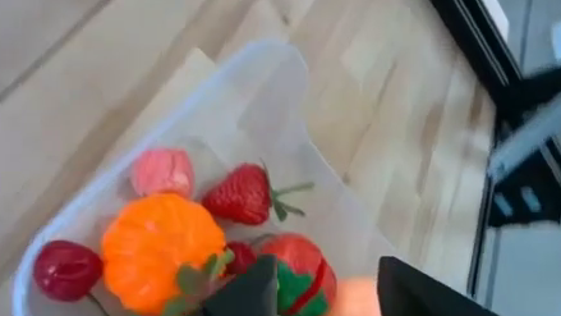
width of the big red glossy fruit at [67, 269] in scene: 0.9 in
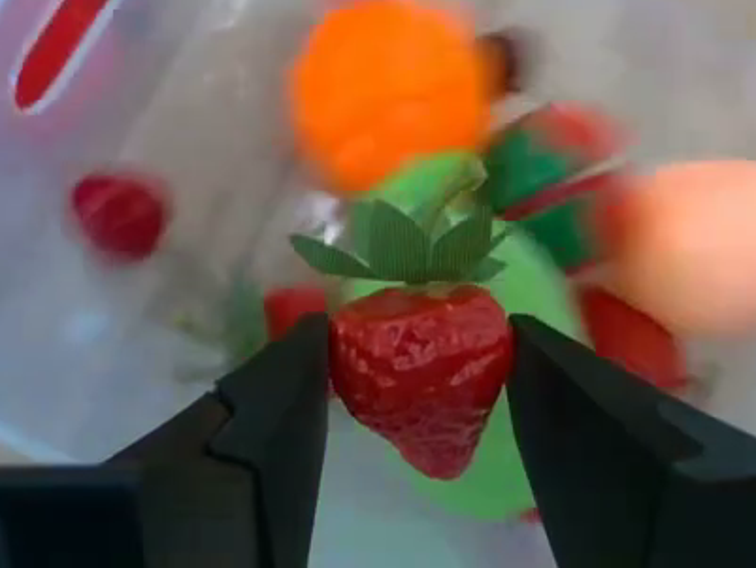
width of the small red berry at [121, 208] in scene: 0.9 in
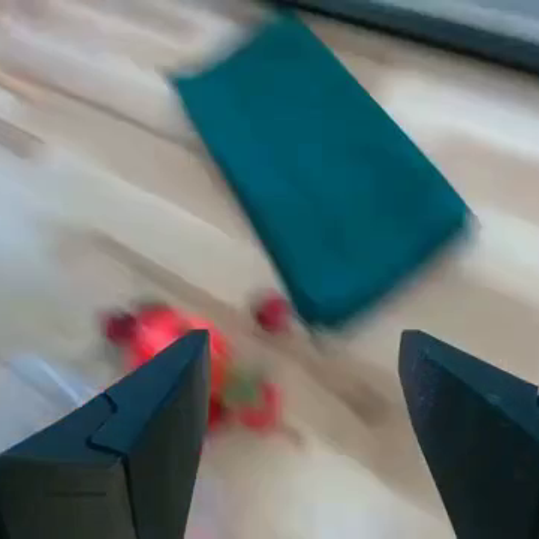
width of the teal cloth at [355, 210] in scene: 4.6 in
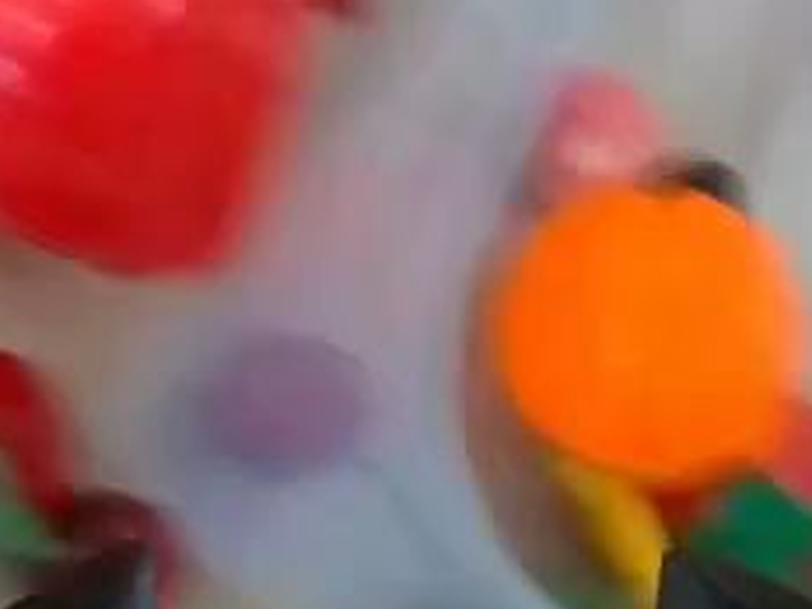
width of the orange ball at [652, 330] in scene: 2.0 in
